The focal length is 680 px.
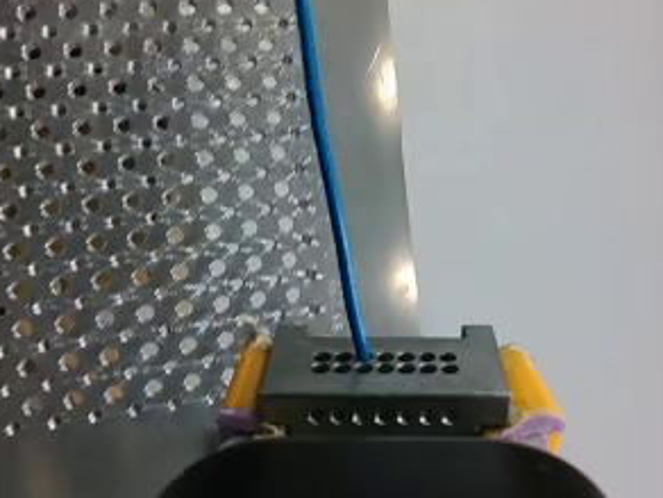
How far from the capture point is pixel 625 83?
1.119m

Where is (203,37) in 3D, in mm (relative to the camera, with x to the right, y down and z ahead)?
(-70, -115, 382)

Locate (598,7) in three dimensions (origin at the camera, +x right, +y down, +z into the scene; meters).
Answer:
(0.441, -0.398, 1.116)

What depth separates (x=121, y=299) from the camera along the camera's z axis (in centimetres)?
37.1

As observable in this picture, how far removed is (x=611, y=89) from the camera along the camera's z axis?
111.4 centimetres

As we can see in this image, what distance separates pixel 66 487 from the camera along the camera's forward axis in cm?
36.3

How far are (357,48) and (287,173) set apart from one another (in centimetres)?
8.2

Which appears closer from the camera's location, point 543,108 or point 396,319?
point 396,319

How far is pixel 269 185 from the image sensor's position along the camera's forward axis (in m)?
0.385

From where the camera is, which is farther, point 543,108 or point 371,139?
point 543,108

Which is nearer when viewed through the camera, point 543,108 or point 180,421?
point 180,421

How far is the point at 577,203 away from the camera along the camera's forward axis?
1.076 m

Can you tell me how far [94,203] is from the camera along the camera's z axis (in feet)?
1.222

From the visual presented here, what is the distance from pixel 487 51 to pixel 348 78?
749 millimetres

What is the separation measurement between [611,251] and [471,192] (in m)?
0.256

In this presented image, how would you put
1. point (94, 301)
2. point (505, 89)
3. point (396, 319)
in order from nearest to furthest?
point (94, 301)
point (396, 319)
point (505, 89)

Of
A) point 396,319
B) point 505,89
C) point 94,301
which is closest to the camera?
point 94,301

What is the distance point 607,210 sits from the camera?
108.6 centimetres

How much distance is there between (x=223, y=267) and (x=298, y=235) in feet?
0.147

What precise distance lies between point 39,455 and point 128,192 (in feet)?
0.469

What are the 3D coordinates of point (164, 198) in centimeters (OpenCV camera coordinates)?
(-8.9, -2.7, 37.5)

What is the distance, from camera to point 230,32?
38.4 centimetres

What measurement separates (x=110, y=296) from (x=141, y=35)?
0.460 feet
